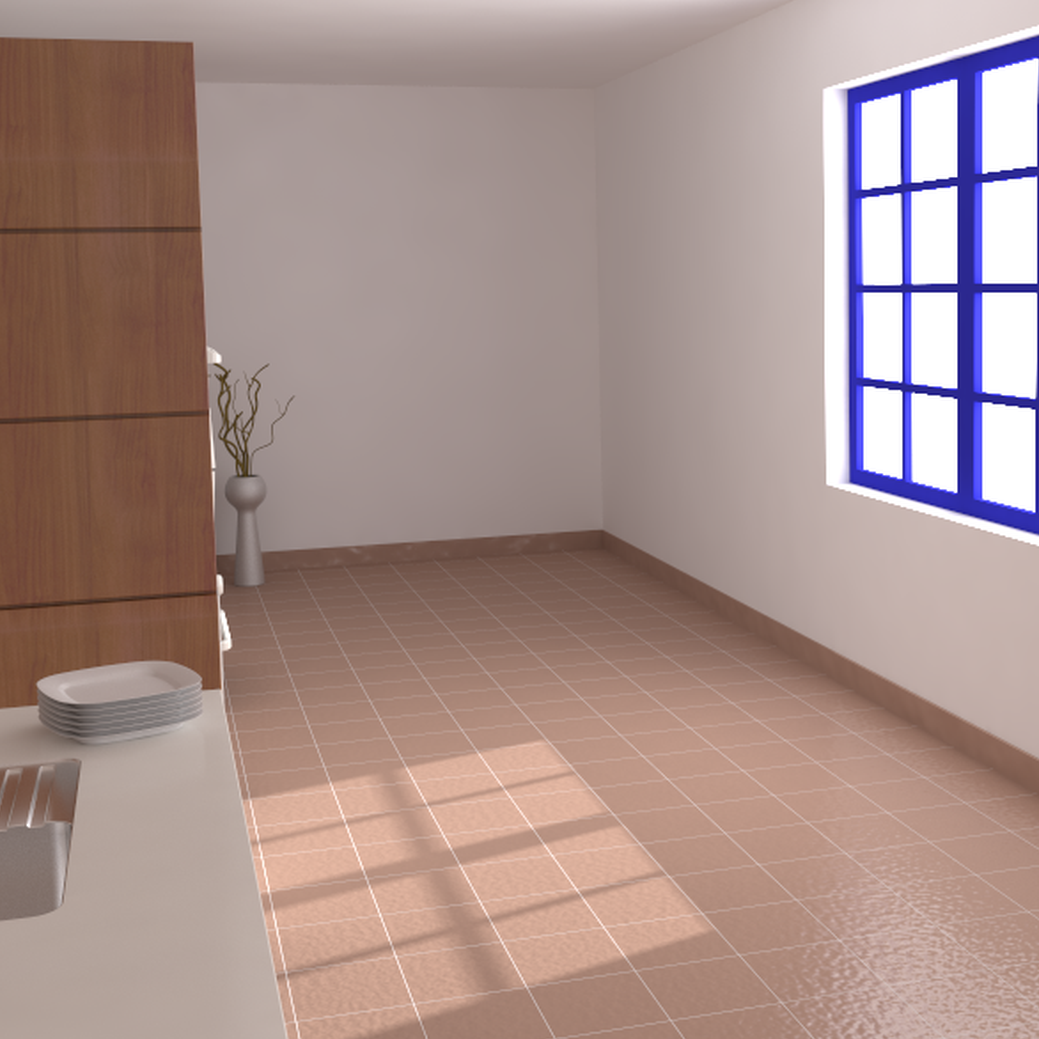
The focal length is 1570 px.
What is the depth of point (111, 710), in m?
2.425
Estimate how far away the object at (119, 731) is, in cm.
243.7
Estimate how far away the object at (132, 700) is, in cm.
243.4
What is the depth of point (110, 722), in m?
2.428
